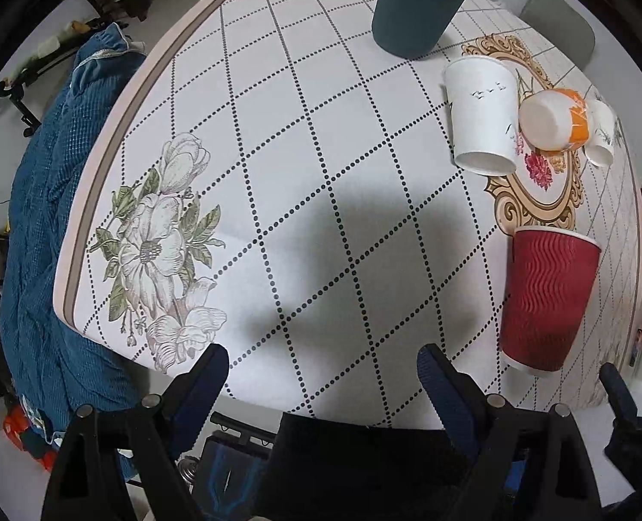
what depth is the surface at 227,307 at

18.1 cm

What distance is the surface at 455,311 from the camera at?

19.0 cm

Find the depth of the surface at 227,338.

18.0 cm

I want to know how far the red ribbed cup at 544,295 is from the surface at 516,445.

15.6 cm

Report the point-to-point distance between the surface at 387,310 and the surface at 435,71.

24.2 cm

